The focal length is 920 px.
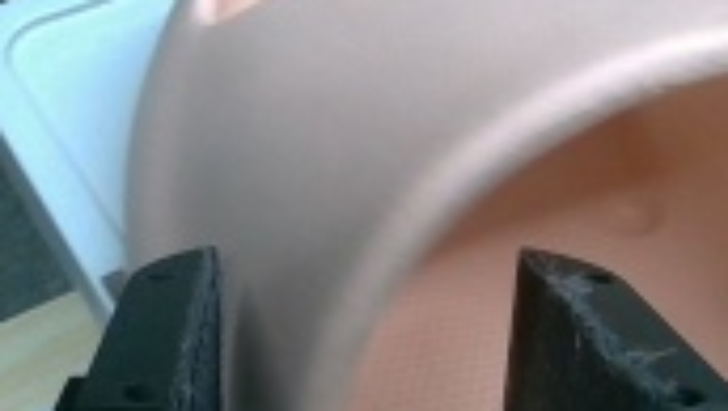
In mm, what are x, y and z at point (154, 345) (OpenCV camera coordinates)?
(-18, 12, 79)

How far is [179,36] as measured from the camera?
167 mm

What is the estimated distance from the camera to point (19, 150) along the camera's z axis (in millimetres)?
180

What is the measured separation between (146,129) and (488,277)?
0.243 ft

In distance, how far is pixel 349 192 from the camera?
0.095 metres

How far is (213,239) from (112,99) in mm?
82

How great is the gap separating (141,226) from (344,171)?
0.072 meters

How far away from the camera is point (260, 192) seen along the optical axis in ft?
0.373

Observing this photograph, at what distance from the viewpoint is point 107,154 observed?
0.183 meters

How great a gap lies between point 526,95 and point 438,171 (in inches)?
0.45

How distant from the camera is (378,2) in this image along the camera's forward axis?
0.428 feet

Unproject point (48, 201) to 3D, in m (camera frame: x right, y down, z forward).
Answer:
(-0.060, -0.001, 0.172)

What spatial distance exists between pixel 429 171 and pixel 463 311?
0.329ft

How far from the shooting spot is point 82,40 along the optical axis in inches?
8.12

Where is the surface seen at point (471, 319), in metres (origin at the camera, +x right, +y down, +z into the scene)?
(0.021, 0.023, 0.184)

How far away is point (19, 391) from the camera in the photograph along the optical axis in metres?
0.349

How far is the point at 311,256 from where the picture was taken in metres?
0.094

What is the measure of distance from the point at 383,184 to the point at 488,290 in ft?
0.330

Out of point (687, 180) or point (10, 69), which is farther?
point (10, 69)
